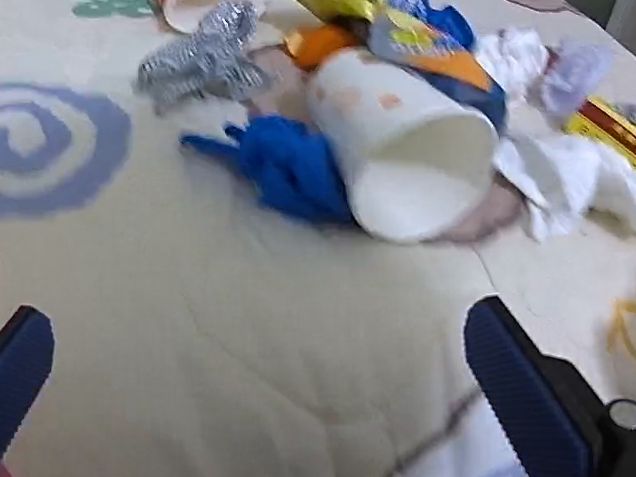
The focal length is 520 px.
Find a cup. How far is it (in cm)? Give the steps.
Pixel: (414, 156)
Endpoints: (353, 213), (429, 84)
Size in pixels = √((429 − 353)² + (213 − 84)²) = 150 px
Real size ≈ 6.5 cm
Distance from the camera = focal length × real size / size in pixels = 520 × 6.5 / 150 = 22.5 cm
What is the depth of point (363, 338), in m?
0.191
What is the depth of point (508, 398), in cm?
8.4
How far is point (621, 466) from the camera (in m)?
0.049
